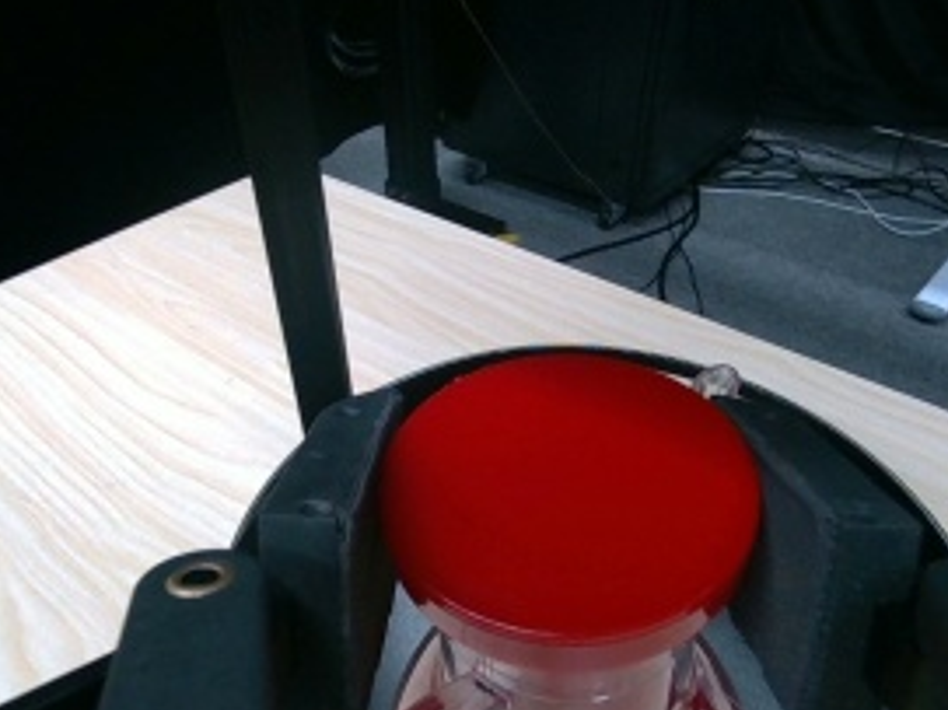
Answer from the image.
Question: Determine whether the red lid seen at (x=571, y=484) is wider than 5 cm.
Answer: nope

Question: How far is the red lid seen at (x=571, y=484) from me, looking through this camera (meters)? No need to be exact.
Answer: 0.08 m

